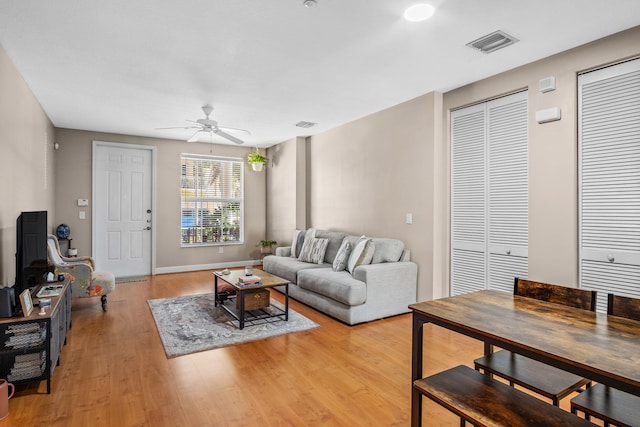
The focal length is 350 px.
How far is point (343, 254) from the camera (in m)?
4.48
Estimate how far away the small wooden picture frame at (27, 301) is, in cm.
236.5
